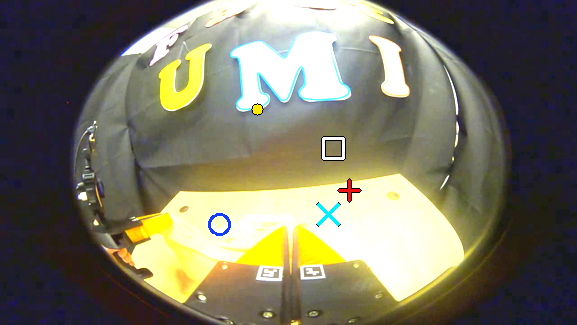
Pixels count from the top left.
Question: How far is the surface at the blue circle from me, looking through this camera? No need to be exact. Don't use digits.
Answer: Forty centimetres.

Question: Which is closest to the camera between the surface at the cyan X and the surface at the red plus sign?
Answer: The surface at the cyan X.

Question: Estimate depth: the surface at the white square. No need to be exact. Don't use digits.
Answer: Forty-six centimetres.

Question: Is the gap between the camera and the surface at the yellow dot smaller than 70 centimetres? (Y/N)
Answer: Y.

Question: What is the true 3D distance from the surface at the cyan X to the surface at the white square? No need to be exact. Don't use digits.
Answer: Twenty-five centimetres.

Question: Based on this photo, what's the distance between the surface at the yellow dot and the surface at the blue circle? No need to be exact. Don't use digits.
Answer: Forty-three centimetres.

